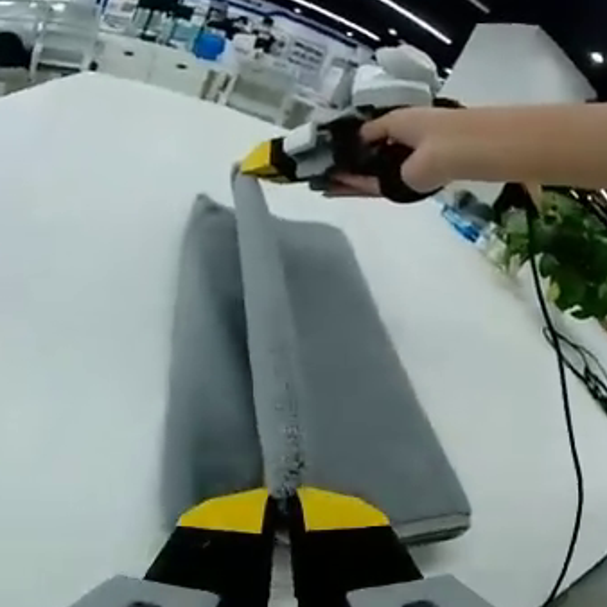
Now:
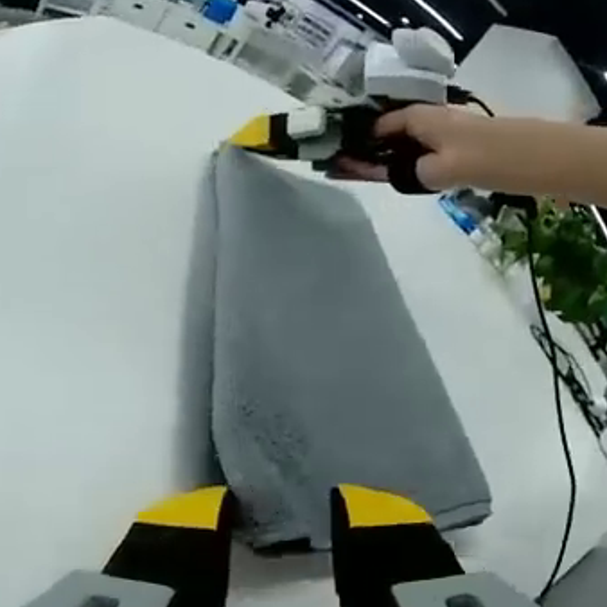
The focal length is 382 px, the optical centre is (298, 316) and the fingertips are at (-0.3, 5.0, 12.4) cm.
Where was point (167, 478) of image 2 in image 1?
[155, 496]
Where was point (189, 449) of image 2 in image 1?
[174, 470]
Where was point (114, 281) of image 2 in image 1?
[108, 331]
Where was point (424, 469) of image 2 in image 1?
[402, 482]
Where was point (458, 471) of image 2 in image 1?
[434, 485]
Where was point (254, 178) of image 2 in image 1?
[232, 225]
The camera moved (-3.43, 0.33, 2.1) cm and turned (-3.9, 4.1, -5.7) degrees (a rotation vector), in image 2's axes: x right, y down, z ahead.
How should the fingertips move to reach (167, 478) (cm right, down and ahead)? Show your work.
In image 1: (155, 496)
Lens distortion: too large to triangulate
Estimated depth ≈ 13.2 cm
Right of the camera ≈ -5.0 cm
Down from the camera ≈ 6.3 cm
From the fingertips = (right, down, depth) - fingertips = (-5.0, 6.3, 13.2) - (-0.3, 5.0, 12.4) = (-4.7, 1.3, 0.8) cm
Between the fingers? maybe
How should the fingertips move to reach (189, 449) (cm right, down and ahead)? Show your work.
In image 1: (174, 470)
Lens distortion: too large to triangulate
Estimated depth ≈ 14.6 cm
Right of the camera ≈ -4.5 cm
Down from the camera ≈ 5.5 cm
From the fingertips = (right, down, depth) - fingertips = (-4.5, 5.5, 14.6) - (-0.3, 5.0, 12.4) = (-4.2, 0.5, 2.2) cm
Between the fingers? no
